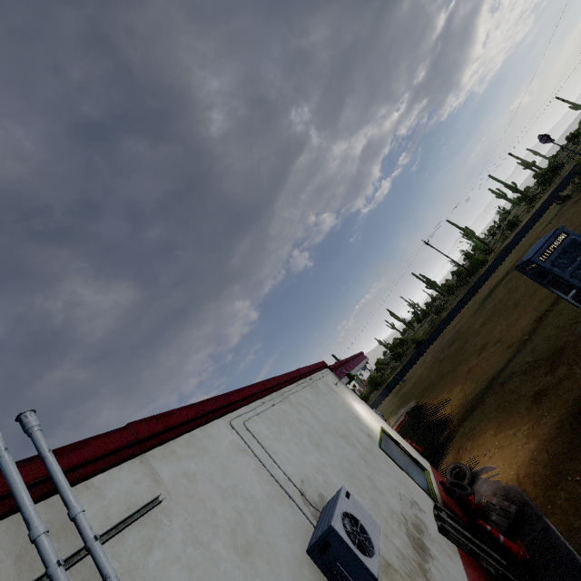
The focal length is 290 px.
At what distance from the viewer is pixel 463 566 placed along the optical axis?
15.5 ft

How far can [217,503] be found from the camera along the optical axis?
2.58 metres

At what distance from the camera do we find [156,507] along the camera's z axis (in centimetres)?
219

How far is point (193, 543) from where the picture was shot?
2.16 meters

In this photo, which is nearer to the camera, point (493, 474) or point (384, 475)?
point (384, 475)

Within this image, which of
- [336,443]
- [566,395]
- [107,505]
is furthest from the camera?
[566,395]

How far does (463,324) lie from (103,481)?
84.7ft

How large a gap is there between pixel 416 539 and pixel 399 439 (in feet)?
14.5

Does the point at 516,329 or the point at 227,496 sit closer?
the point at 227,496

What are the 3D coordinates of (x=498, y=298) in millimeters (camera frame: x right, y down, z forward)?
(14030, 520, 19562)

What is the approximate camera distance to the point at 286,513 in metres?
3.04

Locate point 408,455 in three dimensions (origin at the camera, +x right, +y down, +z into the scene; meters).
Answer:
(3.23, 4.53, 7.98)

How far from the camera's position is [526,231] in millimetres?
28938

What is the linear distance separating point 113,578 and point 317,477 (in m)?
2.93

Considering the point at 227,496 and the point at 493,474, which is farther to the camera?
the point at 493,474

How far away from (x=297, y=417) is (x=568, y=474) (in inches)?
203

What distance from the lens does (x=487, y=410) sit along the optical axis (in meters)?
9.88

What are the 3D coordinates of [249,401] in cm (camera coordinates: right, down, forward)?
(-61, 166, 432)

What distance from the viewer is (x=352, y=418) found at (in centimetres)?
718

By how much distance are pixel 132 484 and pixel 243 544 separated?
105 centimetres

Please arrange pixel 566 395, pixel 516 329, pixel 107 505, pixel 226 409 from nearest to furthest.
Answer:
pixel 107 505 < pixel 226 409 < pixel 566 395 < pixel 516 329

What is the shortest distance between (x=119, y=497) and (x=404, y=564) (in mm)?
3716

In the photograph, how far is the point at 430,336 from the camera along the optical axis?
33.9 metres
